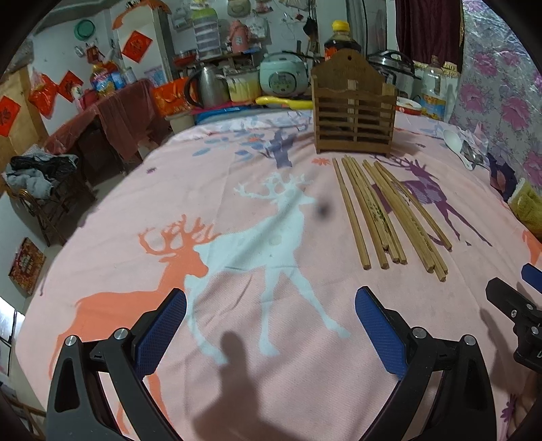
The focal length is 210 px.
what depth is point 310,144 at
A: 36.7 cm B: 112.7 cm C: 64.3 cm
A: 36.7 cm
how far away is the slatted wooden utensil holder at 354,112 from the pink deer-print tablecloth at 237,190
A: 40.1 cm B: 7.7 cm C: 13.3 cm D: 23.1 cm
D: 23.1 cm
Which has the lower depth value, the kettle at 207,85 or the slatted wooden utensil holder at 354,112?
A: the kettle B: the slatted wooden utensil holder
B: the slatted wooden utensil holder
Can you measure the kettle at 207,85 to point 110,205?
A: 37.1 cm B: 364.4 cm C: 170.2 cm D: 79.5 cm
D: 79.5 cm
